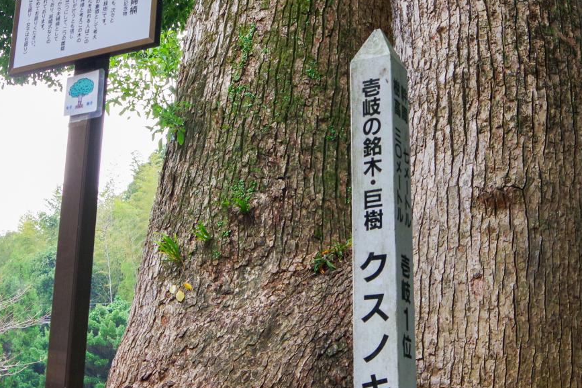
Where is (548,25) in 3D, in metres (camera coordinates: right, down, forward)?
(1.14, -0.75, 3.85)

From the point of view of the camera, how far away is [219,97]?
16.1 feet

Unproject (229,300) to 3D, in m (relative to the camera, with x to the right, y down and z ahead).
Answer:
(-0.31, 0.54, 4.29)

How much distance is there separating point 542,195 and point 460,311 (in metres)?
0.59

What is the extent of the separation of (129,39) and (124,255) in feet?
115

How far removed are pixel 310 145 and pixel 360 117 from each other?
2.19m

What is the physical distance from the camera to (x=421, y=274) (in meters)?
3.64

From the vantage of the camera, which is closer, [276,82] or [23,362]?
[276,82]

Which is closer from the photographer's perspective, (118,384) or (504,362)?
(504,362)

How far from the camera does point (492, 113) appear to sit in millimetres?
3725

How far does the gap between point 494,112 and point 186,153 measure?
186 cm

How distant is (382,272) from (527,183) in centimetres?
142

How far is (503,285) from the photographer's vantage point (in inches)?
136

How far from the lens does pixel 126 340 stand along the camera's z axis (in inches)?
175

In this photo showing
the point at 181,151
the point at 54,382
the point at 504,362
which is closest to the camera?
the point at 54,382

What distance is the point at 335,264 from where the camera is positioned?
439 centimetres

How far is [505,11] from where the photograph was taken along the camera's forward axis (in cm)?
389

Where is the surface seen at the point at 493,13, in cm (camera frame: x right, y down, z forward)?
(91, -82, 390)

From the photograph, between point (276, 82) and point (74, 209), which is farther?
point (276, 82)

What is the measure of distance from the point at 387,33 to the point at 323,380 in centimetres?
250

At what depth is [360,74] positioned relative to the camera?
2.61 metres

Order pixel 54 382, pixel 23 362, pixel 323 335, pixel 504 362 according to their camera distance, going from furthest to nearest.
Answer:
1. pixel 23 362
2. pixel 323 335
3. pixel 504 362
4. pixel 54 382

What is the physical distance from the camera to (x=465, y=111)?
3.77 m
